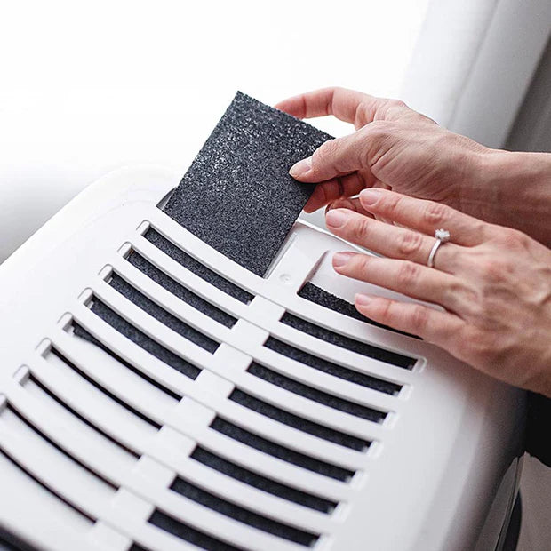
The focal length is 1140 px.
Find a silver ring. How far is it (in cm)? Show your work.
Pixel: (439, 241)
Opposite edges: (428, 267), (444, 229)
Span in the image = √((444 - 428)² + (267 - 229)²) = 41 px
Physical span ≈ 2.3 cm
Depth = focal length · physical span / span in the image = 1140 · 2.3 / 41 = 64.0 cm
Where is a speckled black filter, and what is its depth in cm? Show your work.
Pixel: (246, 183)
Opposite edges: (219, 251), (275, 110)
Span in the image = √((275 - 219)² + (251 - 110)²) = 152 px
Physical span ≈ 9.0 cm
Depth = focal length · physical span / span in the image = 1140 · 9.0 / 152 = 67.5 cm
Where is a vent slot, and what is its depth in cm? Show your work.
Pixel: (280, 450)
Opposite edges: (211, 423), (349, 478)
Span in the image = √((349 - 211)² + (478 - 423)²) = 149 px
Physical span ≈ 7.7 cm
Depth = focal length · physical span / span in the image = 1140 · 7.7 / 149 = 58.9 cm
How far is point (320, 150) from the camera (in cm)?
68.9
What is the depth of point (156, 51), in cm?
81.9
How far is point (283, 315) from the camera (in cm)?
63.3
